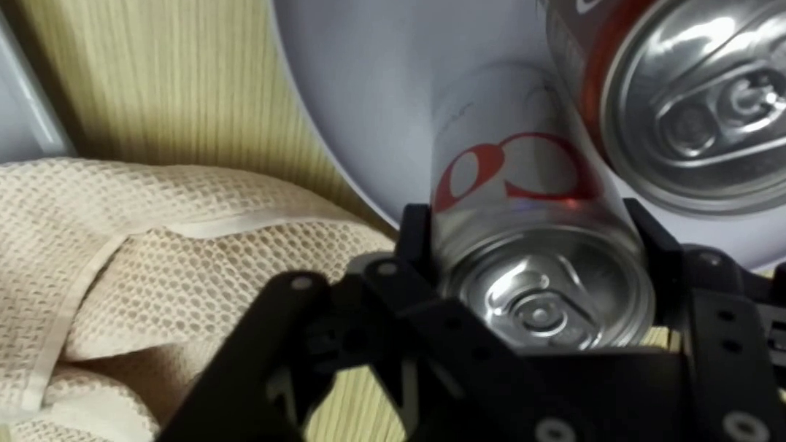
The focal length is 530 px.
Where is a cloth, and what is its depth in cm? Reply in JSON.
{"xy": [117, 257], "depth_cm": 25.7}
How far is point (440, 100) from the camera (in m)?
0.214
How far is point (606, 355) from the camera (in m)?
0.093
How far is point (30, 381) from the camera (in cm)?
23.1
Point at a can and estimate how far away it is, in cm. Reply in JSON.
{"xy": [538, 251], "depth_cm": 12.8}
